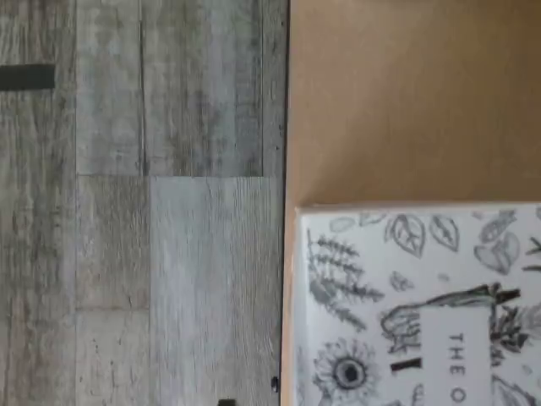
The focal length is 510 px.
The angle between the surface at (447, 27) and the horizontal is 1 degree.
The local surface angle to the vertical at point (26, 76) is 89 degrees.
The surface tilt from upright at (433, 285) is 85 degrees.
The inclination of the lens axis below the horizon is 89 degrees.
